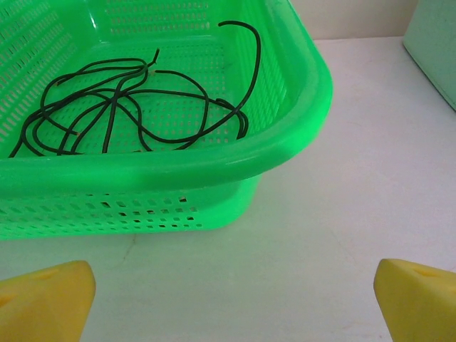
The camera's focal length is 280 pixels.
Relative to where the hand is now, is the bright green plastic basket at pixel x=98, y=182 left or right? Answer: left
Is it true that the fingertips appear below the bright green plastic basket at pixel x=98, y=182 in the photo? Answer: yes
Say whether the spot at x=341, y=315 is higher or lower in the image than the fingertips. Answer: lower
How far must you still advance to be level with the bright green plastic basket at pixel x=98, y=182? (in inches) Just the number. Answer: 0.6
